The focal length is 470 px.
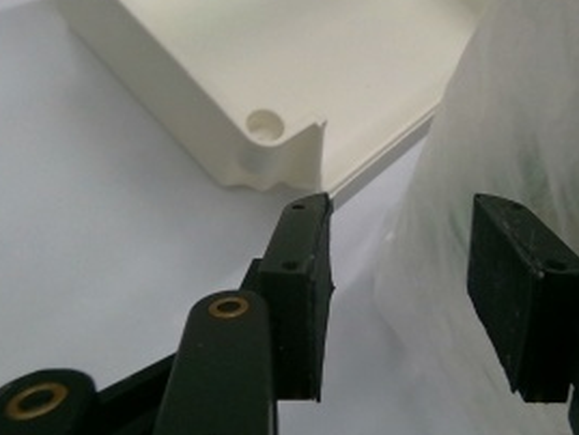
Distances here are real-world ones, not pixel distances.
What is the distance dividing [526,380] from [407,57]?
0.309 metres

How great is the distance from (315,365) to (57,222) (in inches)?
7.88

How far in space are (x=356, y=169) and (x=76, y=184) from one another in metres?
0.153

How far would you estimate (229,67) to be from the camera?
0.304 m

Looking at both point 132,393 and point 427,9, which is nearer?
point 132,393

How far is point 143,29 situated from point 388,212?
0.160 meters

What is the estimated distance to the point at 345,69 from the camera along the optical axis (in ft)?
1.063

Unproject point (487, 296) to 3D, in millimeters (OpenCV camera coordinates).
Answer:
(42, 17, 93)

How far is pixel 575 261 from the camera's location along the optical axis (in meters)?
0.073

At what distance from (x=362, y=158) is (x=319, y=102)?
0.157ft

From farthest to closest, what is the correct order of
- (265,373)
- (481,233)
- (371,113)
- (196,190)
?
(371,113)
(196,190)
(481,233)
(265,373)

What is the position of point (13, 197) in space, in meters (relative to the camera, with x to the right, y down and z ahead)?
(-0.131, -0.010, 0.245)

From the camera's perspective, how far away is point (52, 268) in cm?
23.4

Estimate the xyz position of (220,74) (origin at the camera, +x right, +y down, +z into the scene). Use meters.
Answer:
(-0.041, -0.089, 0.300)

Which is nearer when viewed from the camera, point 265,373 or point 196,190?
point 265,373

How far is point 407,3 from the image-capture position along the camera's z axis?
1.208ft

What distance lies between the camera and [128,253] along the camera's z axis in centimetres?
24.3

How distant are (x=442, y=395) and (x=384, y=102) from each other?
0.193 m

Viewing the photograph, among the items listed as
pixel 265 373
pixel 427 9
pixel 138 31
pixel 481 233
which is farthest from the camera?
pixel 427 9

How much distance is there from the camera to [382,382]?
0.770ft

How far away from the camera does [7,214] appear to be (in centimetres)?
24.1

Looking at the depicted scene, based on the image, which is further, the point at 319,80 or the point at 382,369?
the point at 319,80

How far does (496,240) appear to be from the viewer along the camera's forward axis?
90 millimetres
